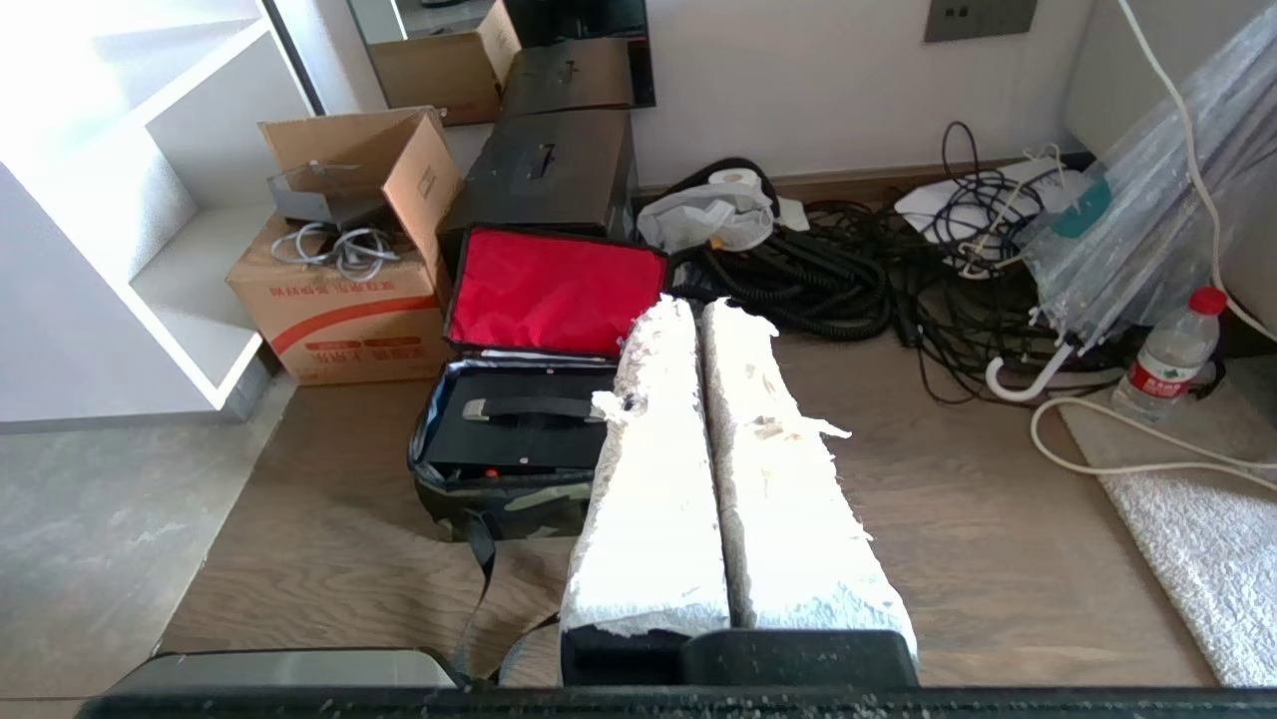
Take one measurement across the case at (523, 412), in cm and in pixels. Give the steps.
Real size ≈ 41.4 cm
Endpoints: (492, 533), (571, 236)
Apparent size = √((571 - 492)² + (533 - 236)²) = 307 px
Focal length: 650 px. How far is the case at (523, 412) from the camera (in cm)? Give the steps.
Depth = focal length · real size / apparent size = 650 · 41.4 / 307 = 87.7 cm
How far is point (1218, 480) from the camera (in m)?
0.806
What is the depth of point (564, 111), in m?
1.188
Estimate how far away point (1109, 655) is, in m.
0.677
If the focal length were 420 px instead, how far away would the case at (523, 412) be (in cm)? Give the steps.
Depth = focal length · real size / apparent size = 420 · 41.4 / 307 = 56.6 cm
